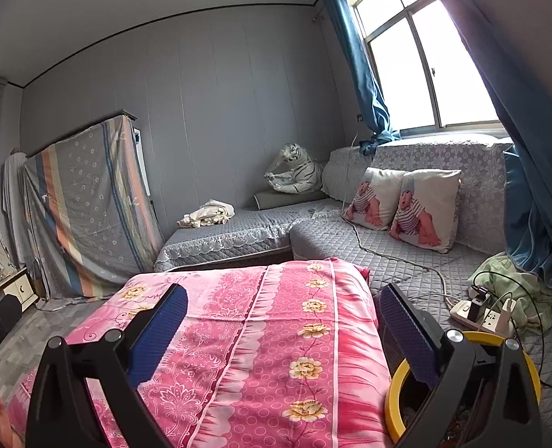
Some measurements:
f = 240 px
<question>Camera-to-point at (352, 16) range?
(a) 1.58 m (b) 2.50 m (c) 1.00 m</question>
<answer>a</answer>
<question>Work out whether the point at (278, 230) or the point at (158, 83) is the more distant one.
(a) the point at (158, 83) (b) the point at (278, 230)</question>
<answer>a</answer>
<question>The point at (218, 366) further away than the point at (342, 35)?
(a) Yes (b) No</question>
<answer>b</answer>
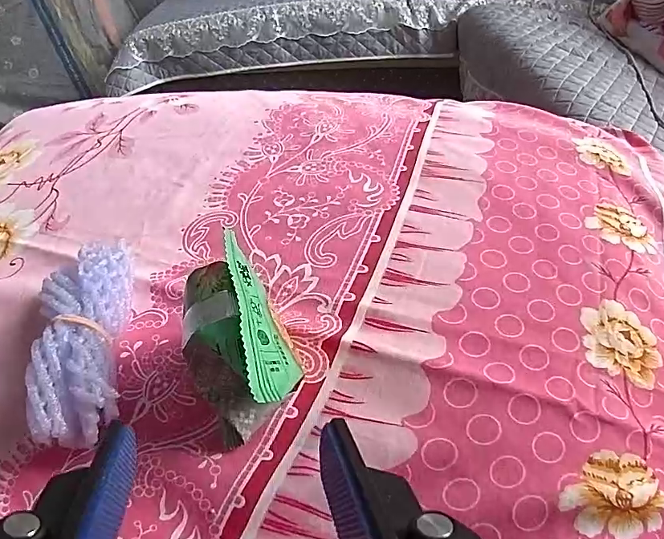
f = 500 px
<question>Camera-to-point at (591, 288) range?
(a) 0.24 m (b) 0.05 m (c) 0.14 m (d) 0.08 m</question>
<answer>a</answer>
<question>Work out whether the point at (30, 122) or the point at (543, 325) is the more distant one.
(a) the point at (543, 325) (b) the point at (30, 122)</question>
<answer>b</answer>
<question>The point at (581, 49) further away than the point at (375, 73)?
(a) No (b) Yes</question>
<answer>a</answer>
